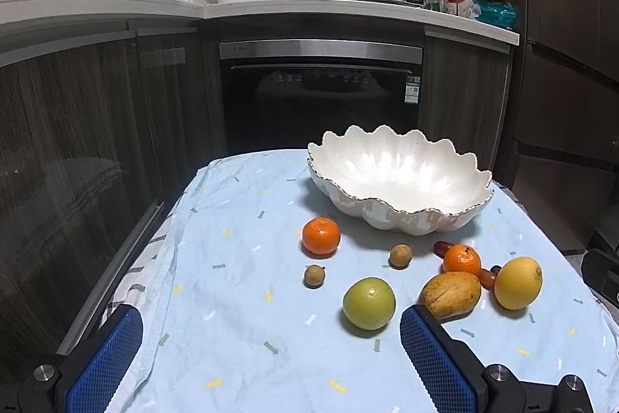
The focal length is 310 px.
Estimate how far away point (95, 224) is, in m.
0.387
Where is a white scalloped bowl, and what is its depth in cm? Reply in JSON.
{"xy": [412, 185], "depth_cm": 49.3}
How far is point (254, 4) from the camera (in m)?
0.697
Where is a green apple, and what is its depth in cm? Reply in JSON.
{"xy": [369, 302], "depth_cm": 24.9}
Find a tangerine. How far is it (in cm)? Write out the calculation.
Position in the image: (321, 233)
Opposite edges: (302, 236), (340, 236)
Span in the image = 340 − 302 = 38 px
Real span ≈ 4.4 cm
Depth = focal length × real span ÷ span in the image = 310 × 4.4 ÷ 38 = 35.9 cm
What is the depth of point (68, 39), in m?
0.280
